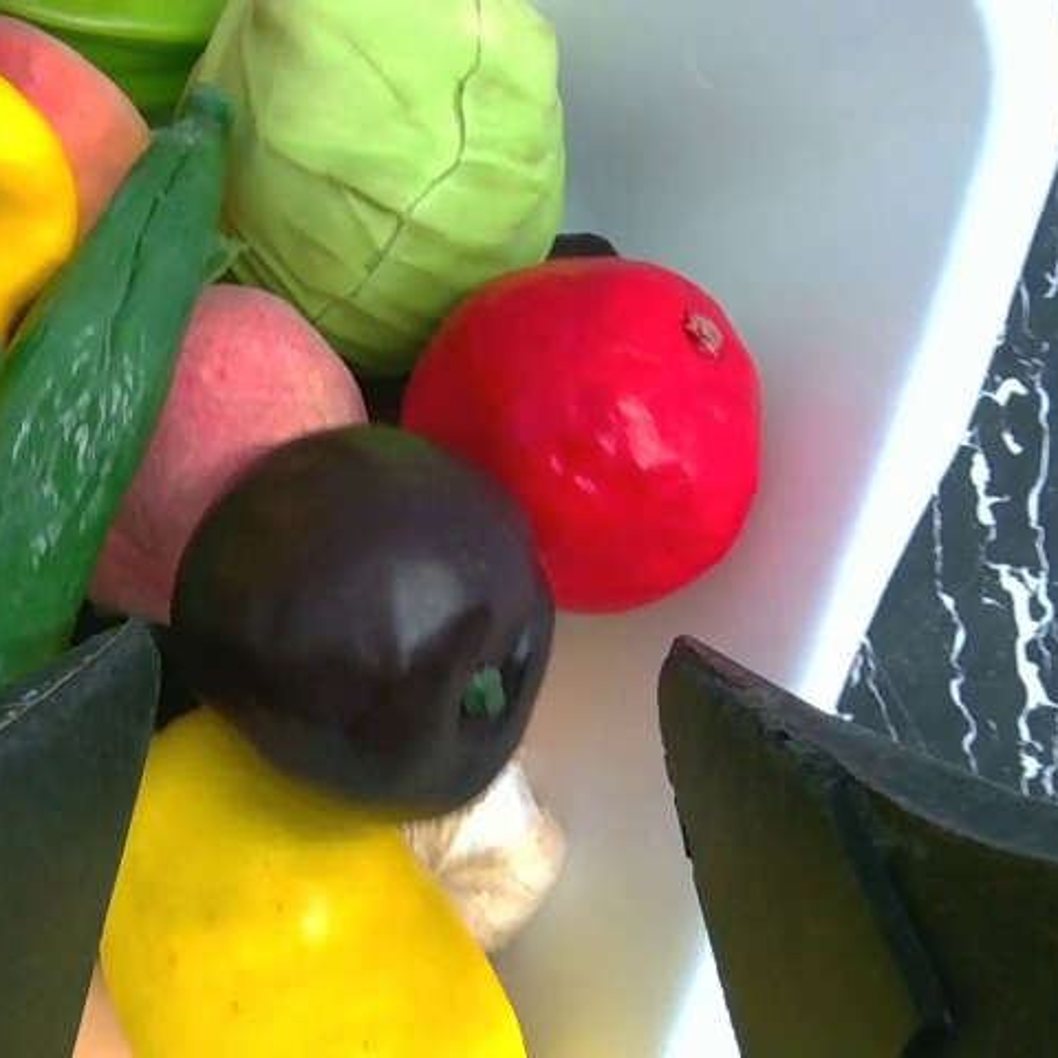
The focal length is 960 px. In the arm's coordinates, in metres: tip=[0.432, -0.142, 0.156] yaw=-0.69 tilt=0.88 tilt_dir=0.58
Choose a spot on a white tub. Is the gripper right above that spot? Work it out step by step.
White tub: pixel (818, 137)
Going straight down, the gripper lands at: (402, 658)
Offset right in the image ≈ 0.106 m
Offset up in the image ≈ 0.103 m
Image right, in the arm's axes = (cos(yaw), sin(yaw)) = (cos(-0.69), sin(-0.69)) = (0.771, -0.637)
Image up, in the arm's axes = (-sin(yaw), cos(yaw)) = (0.637, 0.771)
Move = offset right * image right + offset up * image up = 0.106 * (0.771, -0.637) + 0.103 * (0.637, 0.771) = (0.147, 0.012) m
Target = tip + move = (0.432, -0.142) + (0.147, 0.012) = (0.579, -0.130) m
Length of the move = sqrt(0.147^2 + 0.012^2) = 0.147 m
Lined up (within 0.02 m)? 0.147 >= 0.02, so no
